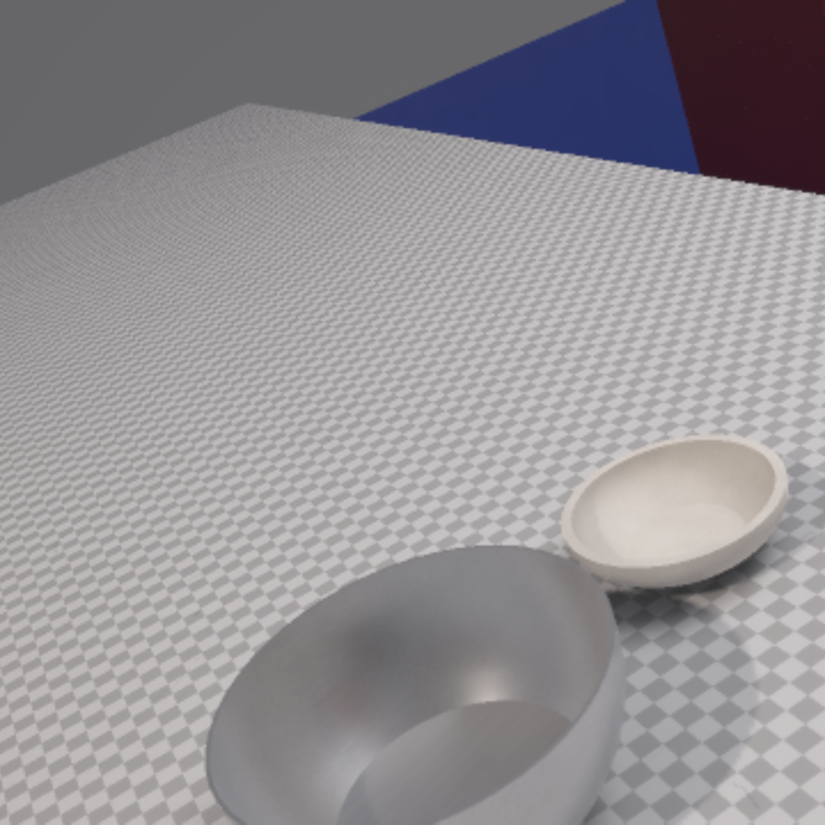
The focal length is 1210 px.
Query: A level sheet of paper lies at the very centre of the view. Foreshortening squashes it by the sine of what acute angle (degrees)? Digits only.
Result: 24
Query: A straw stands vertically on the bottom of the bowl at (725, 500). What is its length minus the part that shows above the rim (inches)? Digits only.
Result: 0.8
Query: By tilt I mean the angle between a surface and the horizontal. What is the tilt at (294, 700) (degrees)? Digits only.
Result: 73
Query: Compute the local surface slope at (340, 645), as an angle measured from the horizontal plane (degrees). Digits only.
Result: 78
